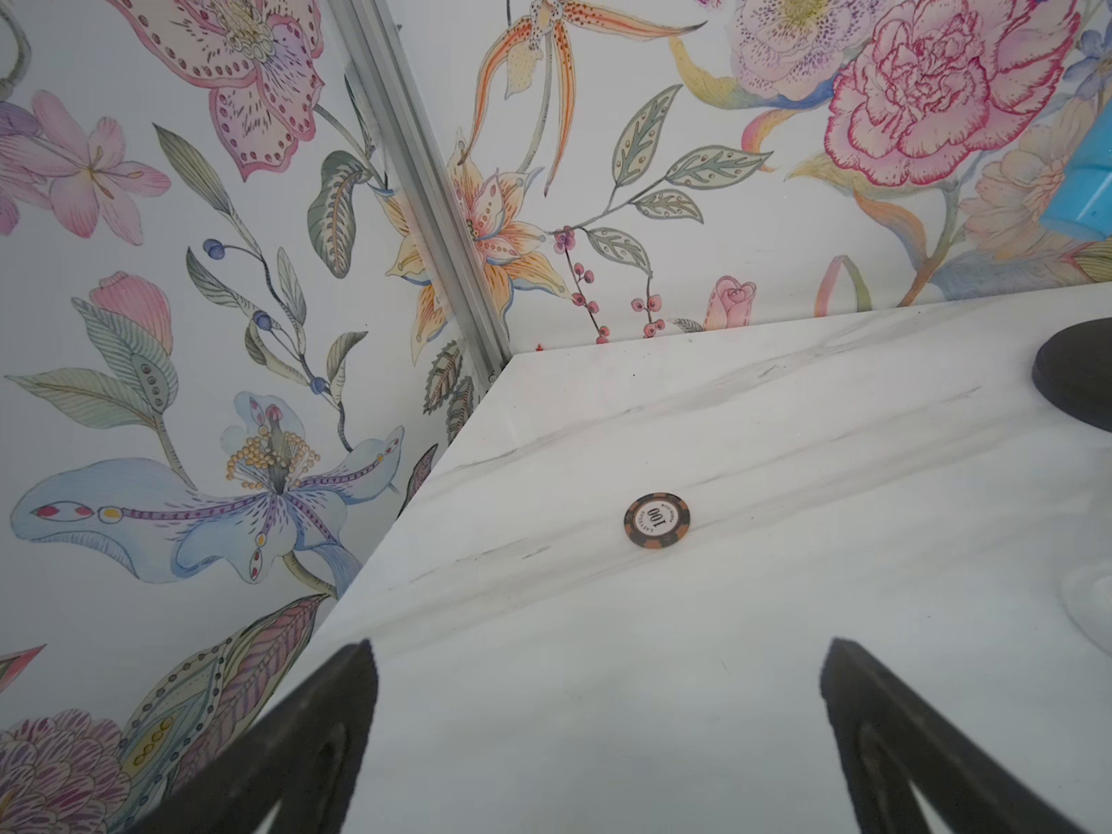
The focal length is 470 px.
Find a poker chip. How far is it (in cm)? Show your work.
Location: (660, 513)
Edge pixels: (624, 520), (689, 520)
Span in pixels = 689 - 624 = 65 px
Actual span ≈ 4.0 cm
Distance from the camera = focal length × actual span / span in pixels = 470 × 4.0 / 65 = 28.9 cm
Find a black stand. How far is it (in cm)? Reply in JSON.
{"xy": [1091, 360], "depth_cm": 27.3}
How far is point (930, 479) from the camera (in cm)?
25.7
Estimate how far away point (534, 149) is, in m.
0.450
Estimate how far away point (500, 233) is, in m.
0.506
